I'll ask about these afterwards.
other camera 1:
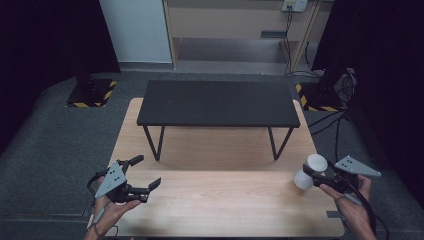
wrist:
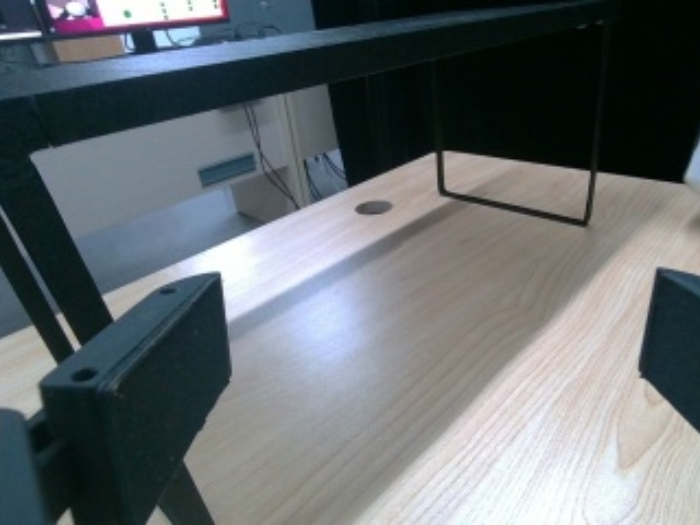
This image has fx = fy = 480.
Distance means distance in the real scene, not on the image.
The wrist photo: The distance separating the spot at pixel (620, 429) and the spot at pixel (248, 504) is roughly 10.3 in.
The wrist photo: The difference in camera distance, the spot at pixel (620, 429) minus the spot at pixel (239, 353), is -5.9 in.
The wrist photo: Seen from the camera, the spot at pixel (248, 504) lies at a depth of 12.6 in.
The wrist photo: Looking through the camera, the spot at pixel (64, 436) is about 2.4 in away.
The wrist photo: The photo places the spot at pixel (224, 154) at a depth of 71.1 in.
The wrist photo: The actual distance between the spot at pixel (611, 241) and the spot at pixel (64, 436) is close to 23.9 in.
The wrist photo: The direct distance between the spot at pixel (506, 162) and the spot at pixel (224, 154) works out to 48.1 in.
